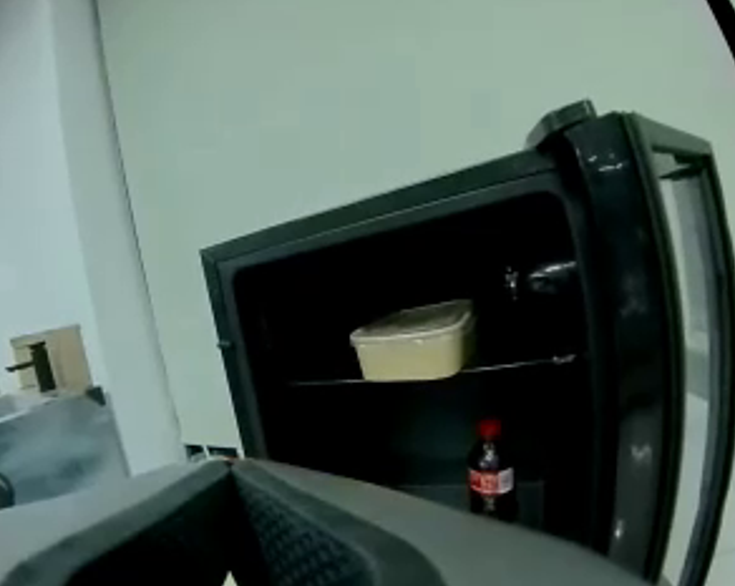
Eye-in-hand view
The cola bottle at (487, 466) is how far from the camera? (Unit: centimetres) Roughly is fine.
~49 centimetres
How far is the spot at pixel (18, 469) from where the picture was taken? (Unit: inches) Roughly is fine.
~25 inches
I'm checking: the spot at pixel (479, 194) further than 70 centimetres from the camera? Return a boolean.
False
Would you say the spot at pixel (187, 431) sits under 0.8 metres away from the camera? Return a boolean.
False
